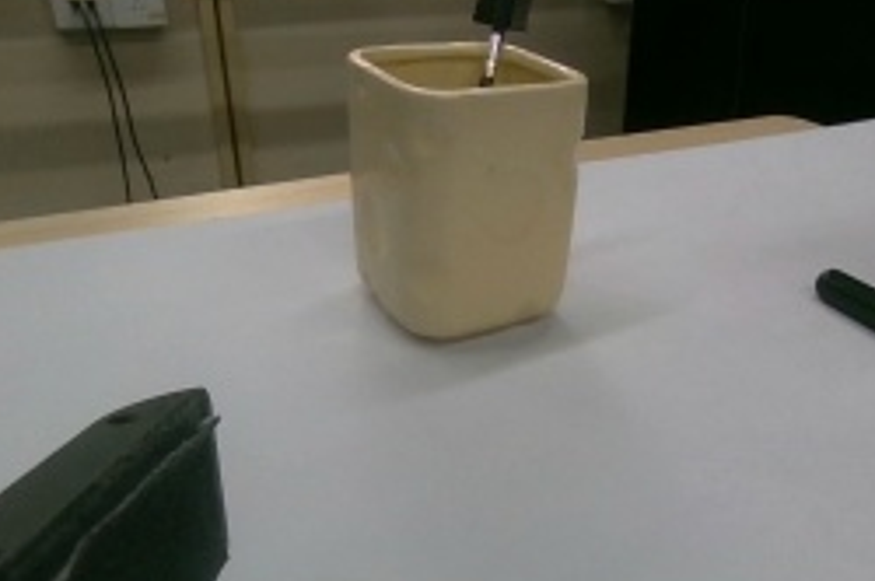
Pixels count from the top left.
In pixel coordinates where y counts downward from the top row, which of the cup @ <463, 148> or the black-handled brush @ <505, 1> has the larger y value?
the cup
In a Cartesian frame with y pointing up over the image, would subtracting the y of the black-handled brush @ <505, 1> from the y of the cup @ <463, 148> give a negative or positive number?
negative
